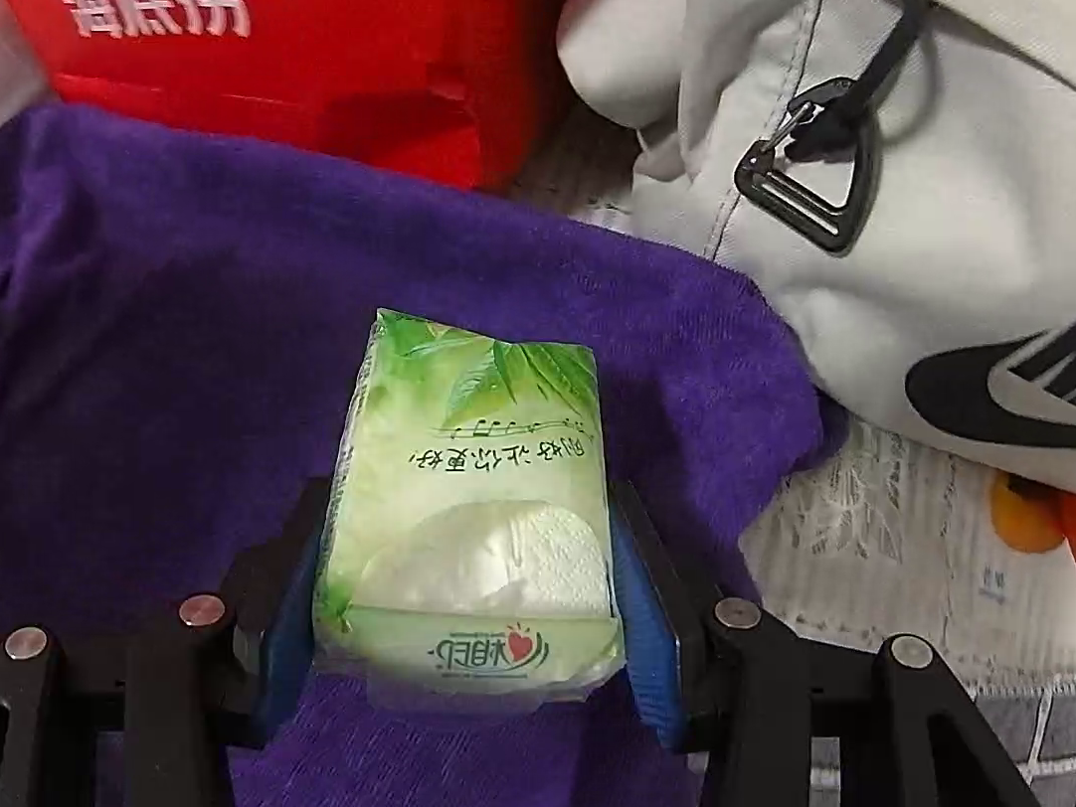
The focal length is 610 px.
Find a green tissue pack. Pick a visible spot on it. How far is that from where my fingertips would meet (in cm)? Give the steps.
Where the fingertips would meet: at (475, 507), depth ≈ 12.9 cm
Green tissue pack: at (465, 562), depth ≈ 9.3 cm
Forward = object depth − fingertip depth = 9.3 − 12.9 = -3.6 cm
Right of the fingertips ≈ -0.2 cm
Down from the fingertips ≈ -0.1 cm
Straight-line distance = √(forward² + right² + down²) = √((-3.6)² + (-0.2)² + (-0.1)²) = 3.6 cm
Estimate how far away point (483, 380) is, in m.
0.120
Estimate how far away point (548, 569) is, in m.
0.094
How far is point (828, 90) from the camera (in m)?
0.112
